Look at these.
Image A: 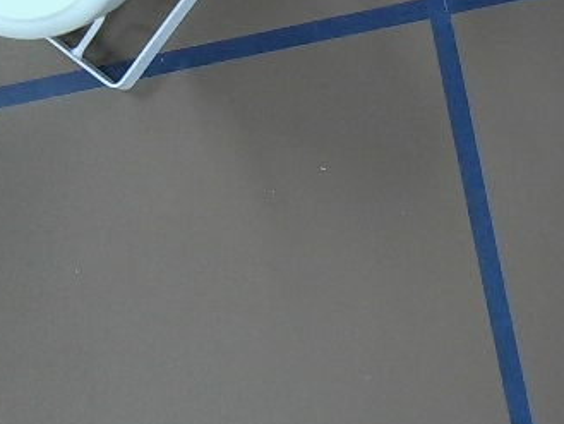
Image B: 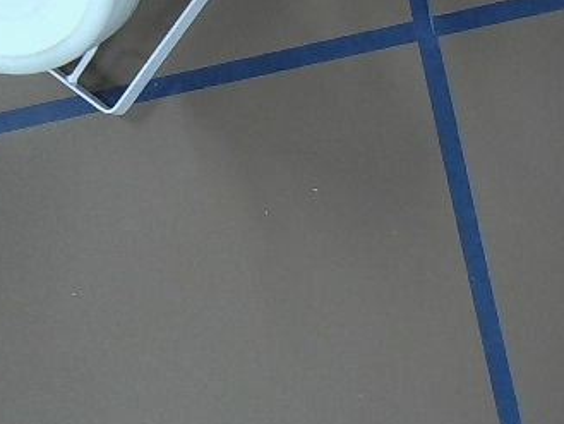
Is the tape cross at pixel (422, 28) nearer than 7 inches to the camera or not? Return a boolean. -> false
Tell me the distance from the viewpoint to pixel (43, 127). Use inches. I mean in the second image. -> 15.6
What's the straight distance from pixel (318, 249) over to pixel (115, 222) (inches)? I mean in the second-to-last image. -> 3.8
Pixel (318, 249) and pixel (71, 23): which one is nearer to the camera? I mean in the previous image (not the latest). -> pixel (71, 23)
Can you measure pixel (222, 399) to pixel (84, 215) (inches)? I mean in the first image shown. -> 4.3
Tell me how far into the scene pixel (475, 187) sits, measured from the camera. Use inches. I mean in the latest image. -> 14.5
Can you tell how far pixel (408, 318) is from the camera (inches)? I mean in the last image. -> 14.8
